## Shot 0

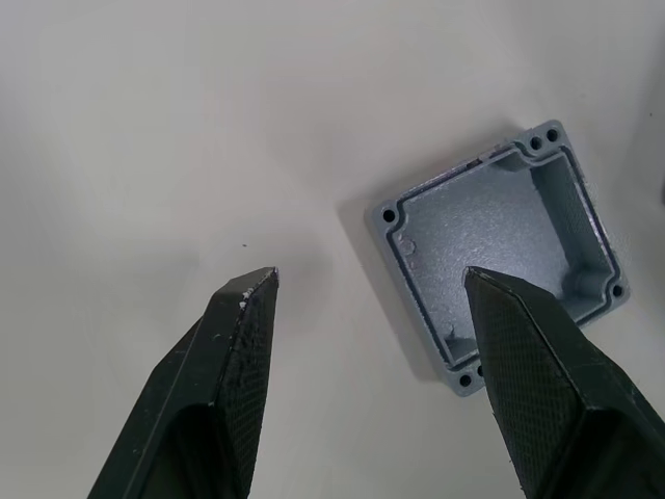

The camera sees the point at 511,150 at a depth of 136 mm.
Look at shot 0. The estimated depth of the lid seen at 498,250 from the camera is 143 mm.
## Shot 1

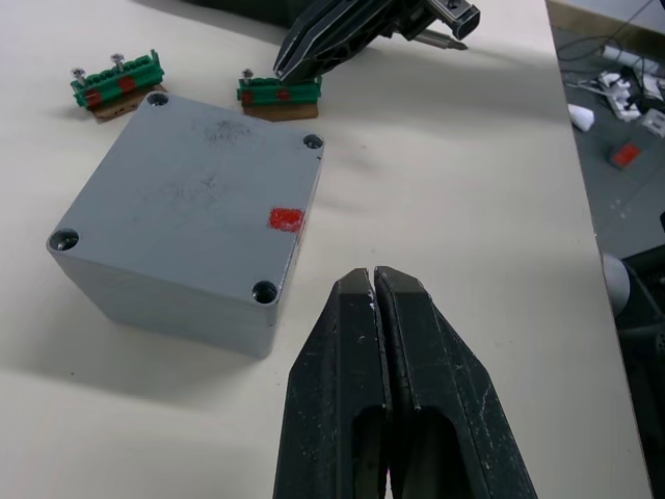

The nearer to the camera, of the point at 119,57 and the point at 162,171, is the point at 162,171.
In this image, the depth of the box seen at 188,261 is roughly 124 mm.
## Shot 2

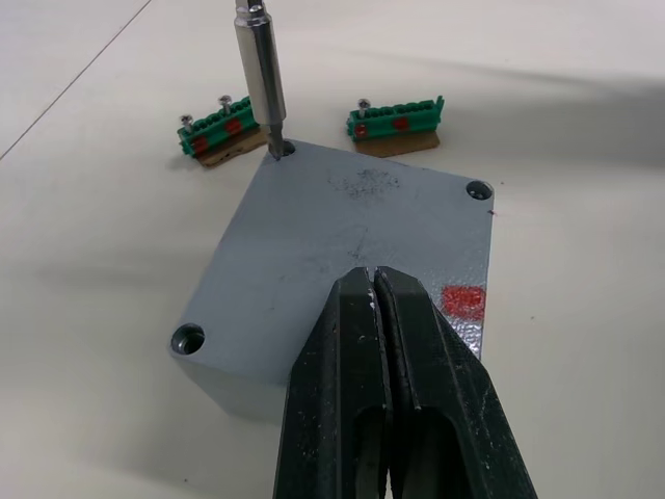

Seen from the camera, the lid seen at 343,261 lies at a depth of 107 mm.
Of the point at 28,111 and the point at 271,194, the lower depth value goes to the point at 271,194.
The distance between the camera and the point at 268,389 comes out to 92 mm.
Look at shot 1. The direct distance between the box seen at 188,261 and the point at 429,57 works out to 238 mm.
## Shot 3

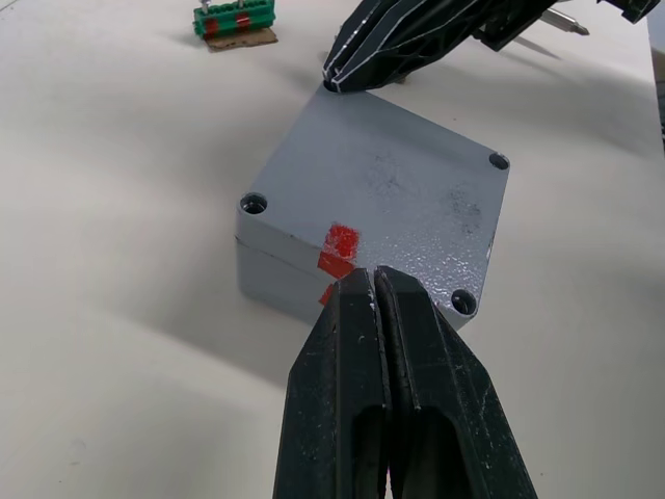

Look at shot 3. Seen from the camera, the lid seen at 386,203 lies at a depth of 123 mm.
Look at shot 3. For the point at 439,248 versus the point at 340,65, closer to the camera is the point at 439,248.
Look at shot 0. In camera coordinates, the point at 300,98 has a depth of 133 mm.
